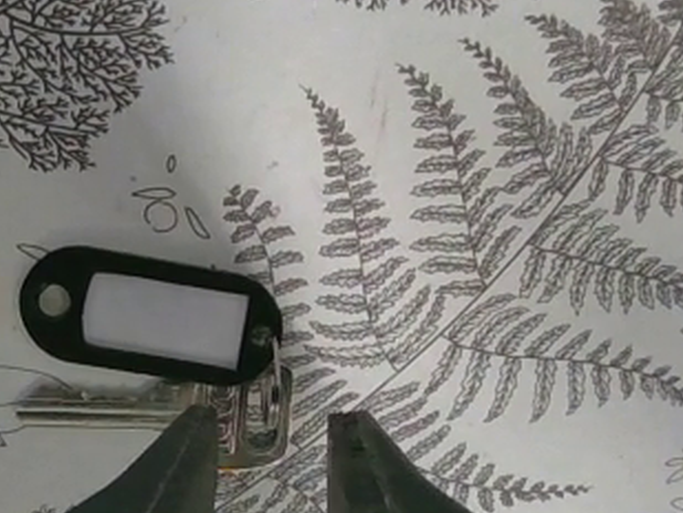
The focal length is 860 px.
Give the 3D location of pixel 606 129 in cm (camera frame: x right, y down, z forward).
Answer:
(5.1, -2.4, 17.1)

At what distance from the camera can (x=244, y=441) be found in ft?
0.55

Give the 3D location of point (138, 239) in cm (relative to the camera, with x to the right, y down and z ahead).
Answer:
(-3.8, -0.3, 15.8)

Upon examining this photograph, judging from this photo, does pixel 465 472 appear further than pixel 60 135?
Yes

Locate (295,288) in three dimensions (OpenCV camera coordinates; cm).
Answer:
(-0.9, 0.6, 16.5)

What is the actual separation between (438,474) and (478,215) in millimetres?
54

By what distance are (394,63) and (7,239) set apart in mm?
78

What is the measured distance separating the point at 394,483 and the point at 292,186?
0.235 feet

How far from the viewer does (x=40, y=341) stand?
157 millimetres

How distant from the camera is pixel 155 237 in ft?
0.52

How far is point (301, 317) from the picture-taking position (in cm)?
16.6

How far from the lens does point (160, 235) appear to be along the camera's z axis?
159 mm

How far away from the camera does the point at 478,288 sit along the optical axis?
0.17 m

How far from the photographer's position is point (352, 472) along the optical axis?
0.11 meters

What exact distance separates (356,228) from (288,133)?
2.2 cm

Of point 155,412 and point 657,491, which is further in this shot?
point 657,491

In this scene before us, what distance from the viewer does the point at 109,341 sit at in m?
0.16

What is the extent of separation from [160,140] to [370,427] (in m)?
0.07

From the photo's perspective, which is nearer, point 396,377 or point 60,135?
point 60,135

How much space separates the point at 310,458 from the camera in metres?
0.17
